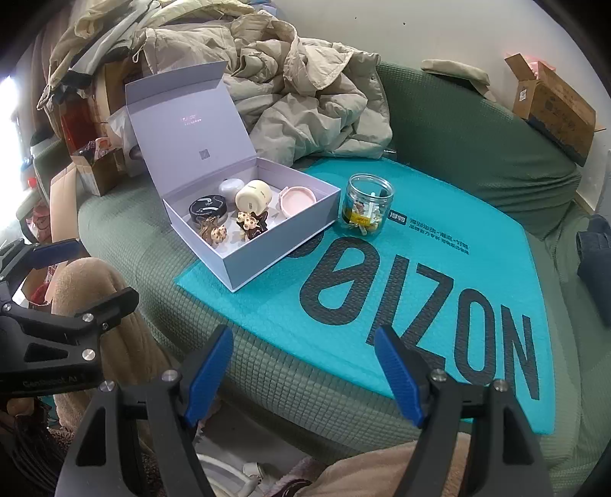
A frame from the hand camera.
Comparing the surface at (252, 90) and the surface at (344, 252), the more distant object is the surface at (252, 90).
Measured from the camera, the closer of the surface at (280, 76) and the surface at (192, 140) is the surface at (192, 140).
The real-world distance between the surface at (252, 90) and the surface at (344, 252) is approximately 0.461m.
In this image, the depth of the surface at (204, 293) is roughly 0.299m.
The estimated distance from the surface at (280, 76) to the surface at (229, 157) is 0.328m.
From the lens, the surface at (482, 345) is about 0.262m away.
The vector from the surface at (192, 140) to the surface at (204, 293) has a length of 0.304m.
